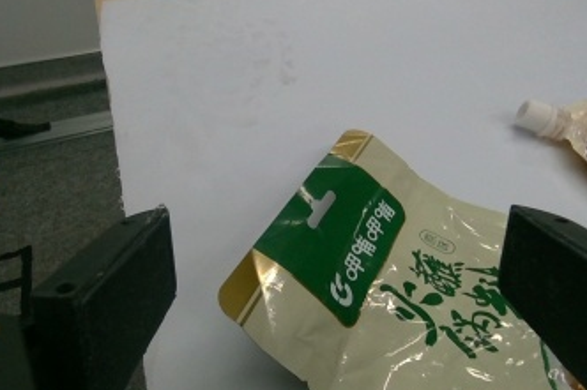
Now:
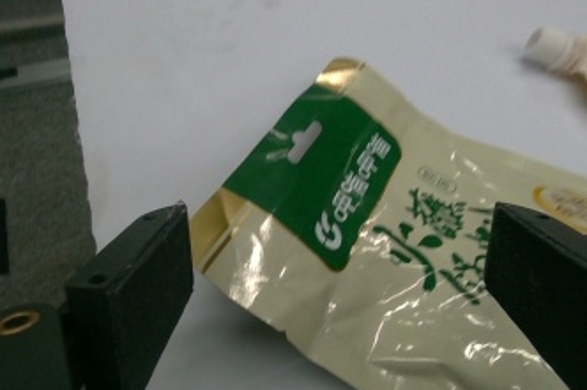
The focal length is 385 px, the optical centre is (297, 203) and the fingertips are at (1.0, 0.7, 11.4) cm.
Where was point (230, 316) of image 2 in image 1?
[258, 367]
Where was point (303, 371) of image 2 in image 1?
out of view
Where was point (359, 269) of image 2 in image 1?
[368, 325]
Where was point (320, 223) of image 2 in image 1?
[334, 282]
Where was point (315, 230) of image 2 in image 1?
[330, 288]
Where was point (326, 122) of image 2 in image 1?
[339, 189]
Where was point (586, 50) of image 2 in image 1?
[569, 120]
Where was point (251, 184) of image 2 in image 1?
[276, 247]
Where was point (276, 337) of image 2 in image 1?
[299, 387]
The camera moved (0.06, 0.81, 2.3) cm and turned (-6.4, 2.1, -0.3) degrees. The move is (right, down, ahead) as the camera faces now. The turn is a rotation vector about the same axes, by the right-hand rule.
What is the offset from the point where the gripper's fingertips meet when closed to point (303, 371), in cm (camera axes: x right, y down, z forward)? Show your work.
Match in image 1: out of view, so can't triangulate
Estimated depth ≈ 12.4 cm
Right of the camera = (x − centre x) × depth / focal length = (303 − 297) × 12.4 / 385 = 0.2 cm
Down from the camera = (y − centre y) × depth / focal length = (371 − 203) × 12.4 / 385 = 5.4 cm
Offset = (right, down, depth) − fingertips = (0.2, 5.4, 12.4) − (1.0, 0.7, 11.4) = (-0.8, 4.7, 1.0) cm
Between the fingers? no
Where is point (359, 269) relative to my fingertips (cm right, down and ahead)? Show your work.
Match in image 1: (368, 325)
Lens distortion: small
Without the rotation = (368, 325) rotated by (6.4, -2.1, 0.3) degrees = (351, 279)
Parallax in y = 279 − 269 = 10 px
Pixels from centre = 279 − 203 = 76 px
Depth = (focal length × move down − pixels from centre × move ahead) / parallax = (385 × 0.81 − 76 × 2.3) / 10 = (311.85 − 174.8) / 10 = 137.05 / 10 = 13.7 cm
Right of the camera = (x − centre x) × depth / focal length = (359 − 297) × 13.7 / 385 = 2.2 cm
Down from the camera = (y − centre y) × depth / focal length = (269 − 203) × 13.7 / 385 = 2.3 cm
Offset = (right, down, depth) − fingertips = (2.2, 2.3, 13.7) − (1.0, 0.7, 11.4) = (1.2, 1.6, 2.3) cm
Between the fingers? no
